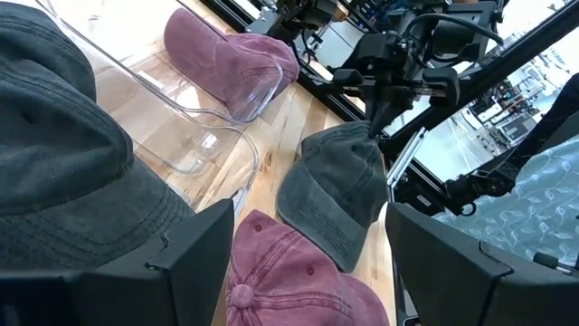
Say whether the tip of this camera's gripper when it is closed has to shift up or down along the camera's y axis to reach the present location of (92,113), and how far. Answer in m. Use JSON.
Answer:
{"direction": "up", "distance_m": 0.054}

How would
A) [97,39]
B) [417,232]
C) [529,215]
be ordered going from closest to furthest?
1. [417,232]
2. [97,39]
3. [529,215]

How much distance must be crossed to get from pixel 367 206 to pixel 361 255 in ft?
0.24

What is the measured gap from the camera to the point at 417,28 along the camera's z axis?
413 mm

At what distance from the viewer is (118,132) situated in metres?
0.21

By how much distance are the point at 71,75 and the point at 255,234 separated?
0.19 metres

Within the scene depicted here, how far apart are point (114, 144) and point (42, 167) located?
48 mm

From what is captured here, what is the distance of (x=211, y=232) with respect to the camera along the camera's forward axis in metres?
0.08

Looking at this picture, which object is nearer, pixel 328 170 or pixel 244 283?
pixel 244 283

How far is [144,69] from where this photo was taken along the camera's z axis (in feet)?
1.24

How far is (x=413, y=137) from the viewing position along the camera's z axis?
756 millimetres

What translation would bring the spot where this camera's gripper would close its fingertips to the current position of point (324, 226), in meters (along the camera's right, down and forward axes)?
(0.033, 0.061, 0.278)

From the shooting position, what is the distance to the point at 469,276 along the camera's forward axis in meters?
0.06

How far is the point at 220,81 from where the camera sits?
424 millimetres

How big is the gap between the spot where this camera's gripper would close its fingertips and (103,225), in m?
0.16

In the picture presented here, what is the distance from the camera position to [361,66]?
44.3cm

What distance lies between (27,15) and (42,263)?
0.17 m

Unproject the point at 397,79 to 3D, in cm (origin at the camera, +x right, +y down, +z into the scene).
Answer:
(14.9, -12.2, 41.0)

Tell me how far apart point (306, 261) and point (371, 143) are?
0.824 feet

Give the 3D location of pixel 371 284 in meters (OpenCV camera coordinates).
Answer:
(0.113, 0.169, 0.414)

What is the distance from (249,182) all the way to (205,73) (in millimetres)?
174

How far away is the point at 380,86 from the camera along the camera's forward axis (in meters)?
0.42

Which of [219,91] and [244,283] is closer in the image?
[244,283]

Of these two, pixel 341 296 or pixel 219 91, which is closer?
pixel 341 296

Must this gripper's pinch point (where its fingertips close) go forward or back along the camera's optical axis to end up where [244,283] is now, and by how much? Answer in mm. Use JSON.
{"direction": "forward", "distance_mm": 122}

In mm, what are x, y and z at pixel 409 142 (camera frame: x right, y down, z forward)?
(307, -60, 761)

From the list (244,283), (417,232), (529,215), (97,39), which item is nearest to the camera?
(417,232)
